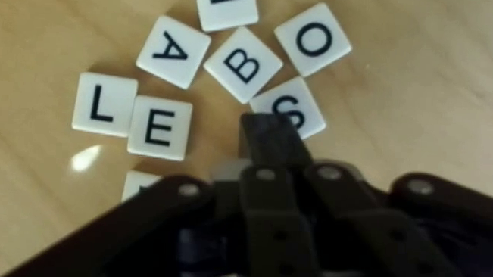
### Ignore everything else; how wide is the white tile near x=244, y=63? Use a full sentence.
The breadth of the white tile near x=244, y=63 is about 1.8 cm.

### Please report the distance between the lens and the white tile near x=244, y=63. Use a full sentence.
The distance between the lens and the white tile near x=244, y=63 is 17.8 cm.

